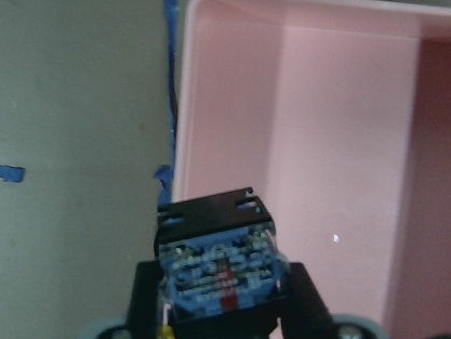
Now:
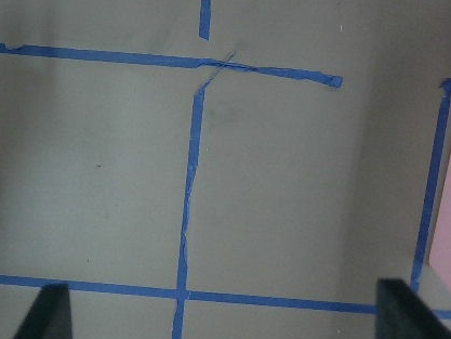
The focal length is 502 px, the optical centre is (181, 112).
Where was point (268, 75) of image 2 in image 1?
out of view
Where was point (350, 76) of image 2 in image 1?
[33, 166]
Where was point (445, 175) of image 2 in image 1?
hidden
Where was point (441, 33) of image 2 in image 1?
[147, 106]
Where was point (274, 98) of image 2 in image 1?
out of view
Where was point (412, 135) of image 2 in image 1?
[125, 240]
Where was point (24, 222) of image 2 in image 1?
out of view
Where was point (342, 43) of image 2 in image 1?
[18, 124]
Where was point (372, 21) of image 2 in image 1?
[54, 94]
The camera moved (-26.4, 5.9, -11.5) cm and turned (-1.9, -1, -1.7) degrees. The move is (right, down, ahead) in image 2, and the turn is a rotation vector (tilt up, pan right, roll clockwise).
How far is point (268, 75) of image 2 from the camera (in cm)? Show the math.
Match in image 1: out of view, so can't triangulate
Estimated depth ≈ 48.4 cm
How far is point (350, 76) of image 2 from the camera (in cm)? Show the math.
Match in image 1: (33, 166)
Lens distortion: small
Corrected for the turn = (33, 166) rotated by (1.9, 1, 1.7) degrees = (42, 145)
Parallax in x = 42 - 350 = -308 px
Pixels from centre = 42 - 181 = -139 px
Depth = (focal length × move right - pixels from centre × move ahead) / parallax = (502 × (-26.4) - (-139) × (-11.5)) / (-308) = (-13252.8 - 1598.5) / (-308) = -14851.3 / (-308) = 48.2 cm
